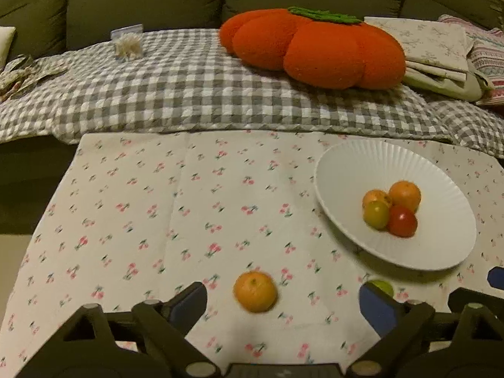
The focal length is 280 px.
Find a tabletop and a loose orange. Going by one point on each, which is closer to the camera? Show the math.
Tabletop: at (143, 208), depth: about 29.8 cm
Loose orange: at (255, 291), depth: about 22.7 cm
Compare the depths: 22.7 < 29.8
Answer: loose orange
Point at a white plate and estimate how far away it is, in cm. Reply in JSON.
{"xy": [396, 253], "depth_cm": 26.6}
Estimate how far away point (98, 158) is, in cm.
34.5
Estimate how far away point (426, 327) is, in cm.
7.9
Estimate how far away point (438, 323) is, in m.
0.08
